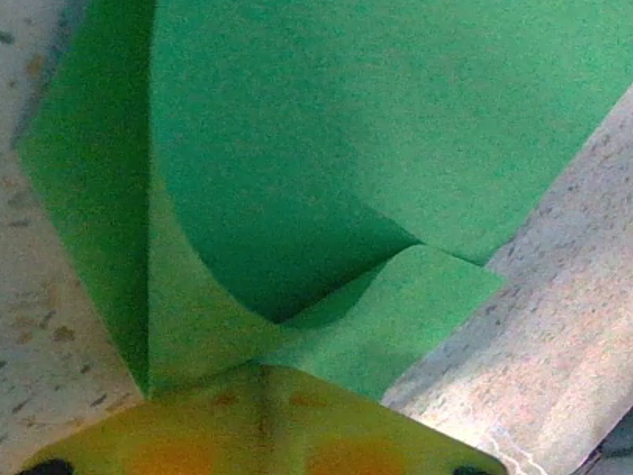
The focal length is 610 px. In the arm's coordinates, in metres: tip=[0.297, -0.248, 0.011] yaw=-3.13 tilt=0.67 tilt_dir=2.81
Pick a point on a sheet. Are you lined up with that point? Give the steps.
Sheet: at (408, 36)
Where the gripper would land if it went straight down: (251, 388)
Offset right in the image ≈ 0.023 m
Offset up in the image ≈ 0.054 m
Image right, in the arm's axes = (cos(yaw), sin(yaw)) = (cos(-3.13), sin(-3.13)) = (-1.000, -0.012)
Image up, in the arm's axes = (-sin(yaw), cos(yaw)) = (0.012, -1.000)
Move = offset right · image right + offset up · image up = 0.023 · (-1.000, -0.012) + 0.054 · (0.012, -1.000) = (-0.022, -0.054) m
New position = tip + move = (0.297, -0.248) + (-0.022, -0.054) = (0.275, -0.302) m
Length of the move = √((-0.022)² + (-0.054)²) = 0.058 m
Lined up (within 0.02 m)? 0.058 ≥ 0.02, so no
